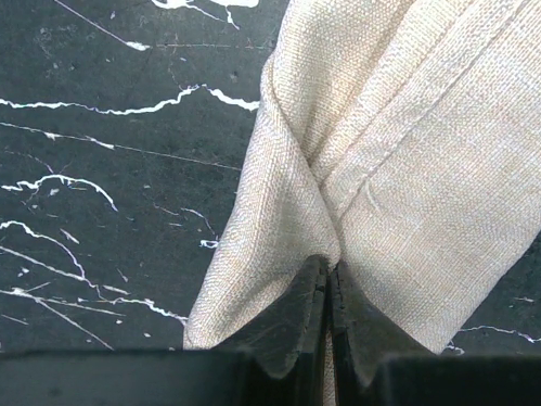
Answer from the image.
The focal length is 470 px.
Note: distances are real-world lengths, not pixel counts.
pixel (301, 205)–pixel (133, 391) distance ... 10.2 centimetres
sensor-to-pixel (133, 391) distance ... 3.3 centimetres
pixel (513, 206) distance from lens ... 12.4 centimetres
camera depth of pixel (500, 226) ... 12.7 centimetres
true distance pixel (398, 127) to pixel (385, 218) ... 2.7 centimetres
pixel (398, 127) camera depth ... 12.4 centimetres
